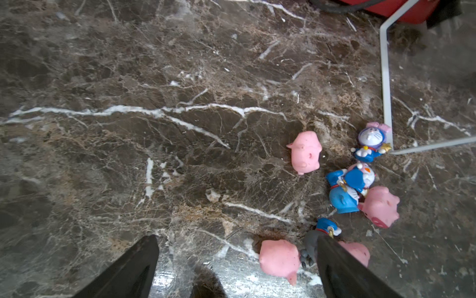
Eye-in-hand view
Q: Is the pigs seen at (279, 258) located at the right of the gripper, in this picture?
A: yes
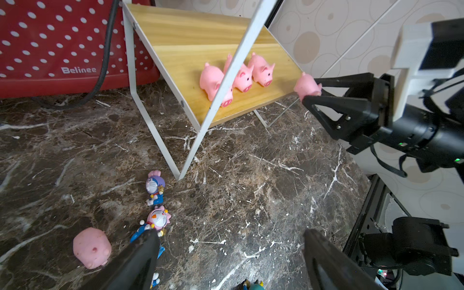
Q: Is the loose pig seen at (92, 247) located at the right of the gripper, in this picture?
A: no
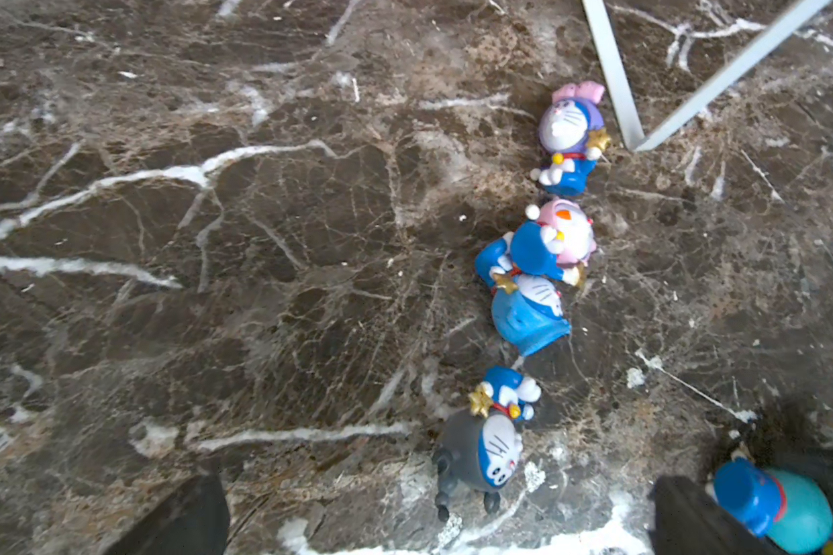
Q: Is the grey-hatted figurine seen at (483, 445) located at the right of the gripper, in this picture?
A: yes
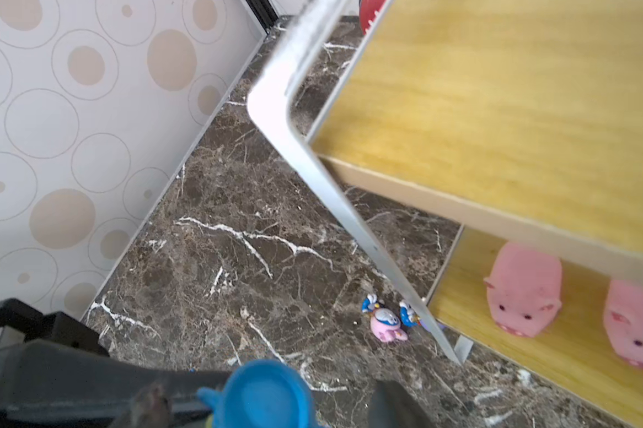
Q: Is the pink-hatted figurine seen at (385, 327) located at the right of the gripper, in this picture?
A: yes
